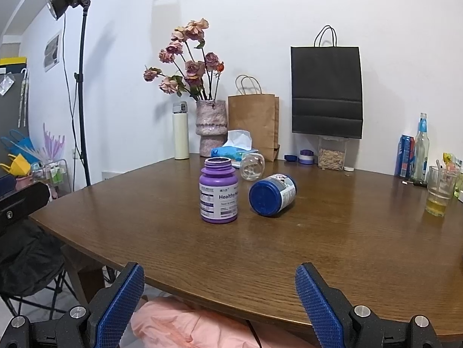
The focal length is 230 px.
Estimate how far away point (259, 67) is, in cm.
82.6
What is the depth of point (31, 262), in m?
0.778
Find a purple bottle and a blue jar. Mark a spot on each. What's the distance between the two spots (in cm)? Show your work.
Purple bottle: pixel (218, 182), depth ~ 35.2 cm
Blue jar: pixel (275, 192), depth ~ 37.1 cm
Difference across the image ~ 9.3 cm
Depth difference = 37.1 - 35.2 = 1.9 cm
Total distance = sqrt(difference across the image**2 + depth difference**2) = sqrt(9.3**2 + 1.9**2) = 9.5 cm
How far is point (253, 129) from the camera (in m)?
0.864
